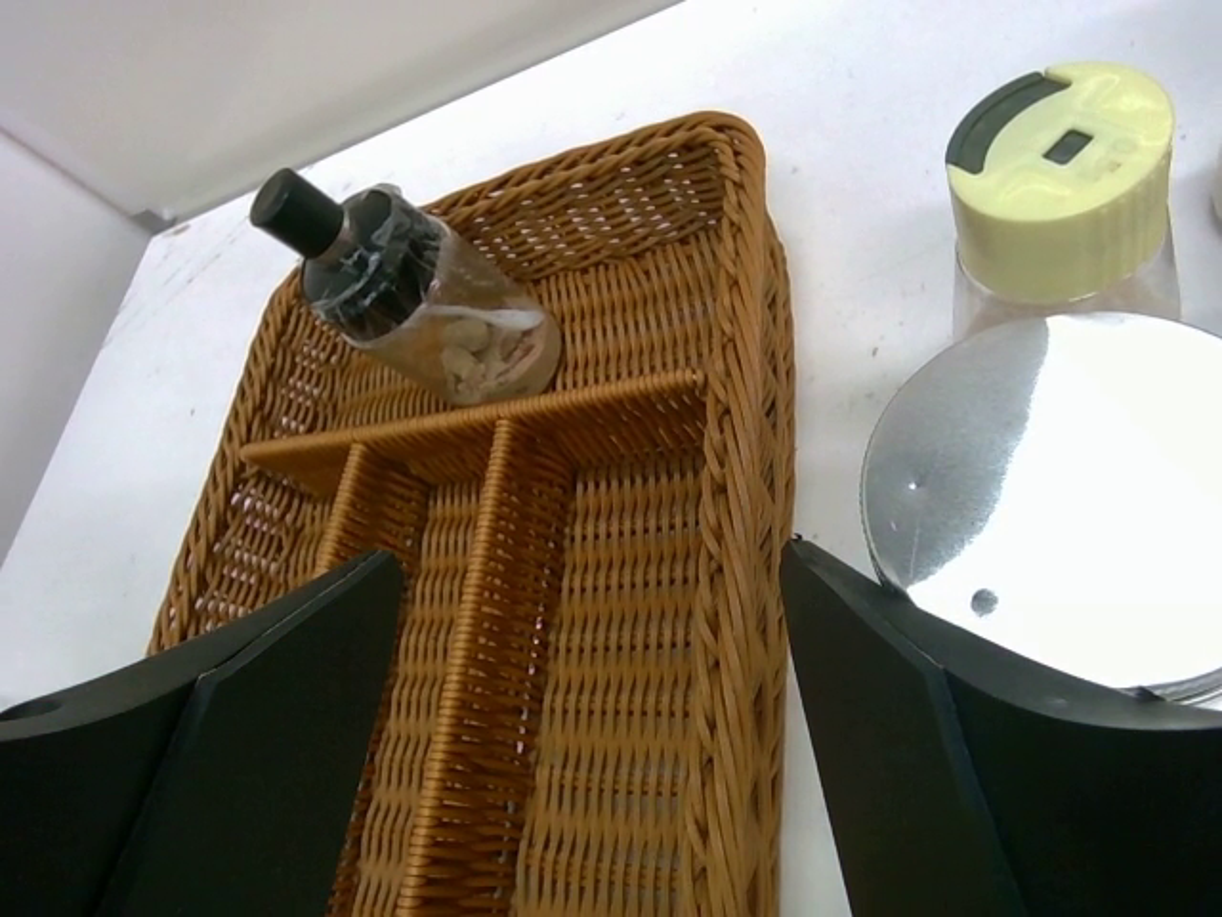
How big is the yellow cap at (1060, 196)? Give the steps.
Real size: about 5.6 cm
Endpoints: (1060, 65), (1060, 300)
Size in pixels = 300 - 65 = 235 px
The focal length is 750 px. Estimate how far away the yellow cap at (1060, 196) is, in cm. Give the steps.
Depth = focal length * real size / size in pixels = 750 * 5.6 / 235 = 17.9 cm
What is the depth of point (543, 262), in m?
0.38
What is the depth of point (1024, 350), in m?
0.11
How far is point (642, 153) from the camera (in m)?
0.32
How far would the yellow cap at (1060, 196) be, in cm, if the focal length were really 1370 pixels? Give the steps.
Depth = focal length * real size / size in pixels = 1370 * 5.6 / 235 = 32.6 cm
